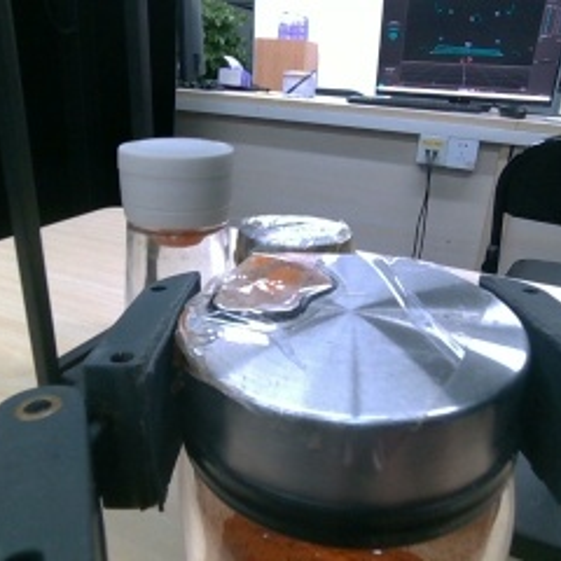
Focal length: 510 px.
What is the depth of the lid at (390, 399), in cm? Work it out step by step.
Real span ~ 4.6 cm
Endpoints: (188, 399), (517, 399)
Span in the image = 517 - 188 = 329 px
Distance = focal length * real span / span in the image = 510 * 4.6 / 329 = 7.1 cm
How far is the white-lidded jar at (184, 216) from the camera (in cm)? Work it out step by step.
Real span ~ 4.6 cm
Endpoints: (126, 221), (226, 214)
Span in the image = sqrt((226 - 126)**2 + (221 - 214)**2) = 100 px
Distance = focal length * real span / span in the image = 510 * 4.6 / 100 = 23.5 cm
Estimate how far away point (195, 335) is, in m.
0.080
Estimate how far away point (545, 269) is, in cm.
127.7
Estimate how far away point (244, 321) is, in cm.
8.3
